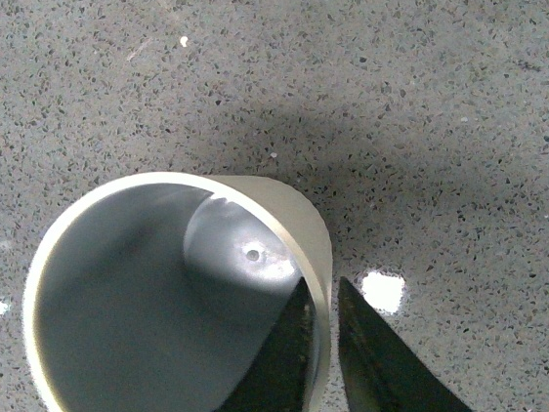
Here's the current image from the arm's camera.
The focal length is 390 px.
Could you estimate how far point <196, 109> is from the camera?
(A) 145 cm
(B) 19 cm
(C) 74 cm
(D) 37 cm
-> (B)
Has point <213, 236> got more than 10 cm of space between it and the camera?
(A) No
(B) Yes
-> (B)
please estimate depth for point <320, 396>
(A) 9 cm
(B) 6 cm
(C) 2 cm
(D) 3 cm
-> (A)
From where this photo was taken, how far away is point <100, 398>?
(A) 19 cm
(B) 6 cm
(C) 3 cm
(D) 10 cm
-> (D)
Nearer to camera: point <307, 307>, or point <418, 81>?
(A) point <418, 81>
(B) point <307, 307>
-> (B)
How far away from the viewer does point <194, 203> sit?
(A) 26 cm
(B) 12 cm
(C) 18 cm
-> (C)
